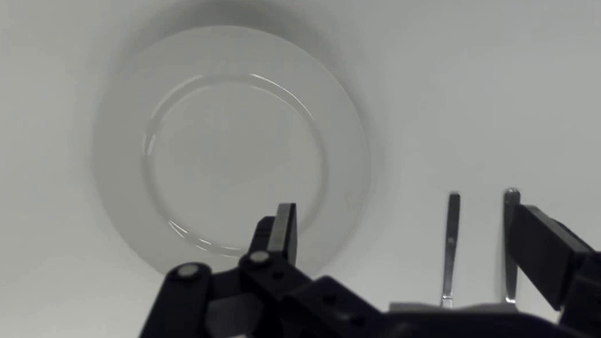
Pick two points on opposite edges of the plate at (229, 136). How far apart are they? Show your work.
Physical size: about 25.3 cm
Edges: (93, 148), (367, 149)
Apparent size = sqrt((367 - 93)^2 + (149 - 148)^2) = 274 px
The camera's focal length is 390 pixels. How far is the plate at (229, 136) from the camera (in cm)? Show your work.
Distance from the camera = focal length * physical size / apparent size = 390 * 25.3 / 274 = 36.0 cm
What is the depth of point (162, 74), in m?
0.35
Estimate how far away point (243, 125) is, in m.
0.37
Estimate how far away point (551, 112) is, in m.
0.37
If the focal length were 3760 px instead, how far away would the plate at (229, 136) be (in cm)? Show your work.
Distance from the camera = focal length * physical size / apparent size = 3760 * 25.3 / 274 = 347.2 cm
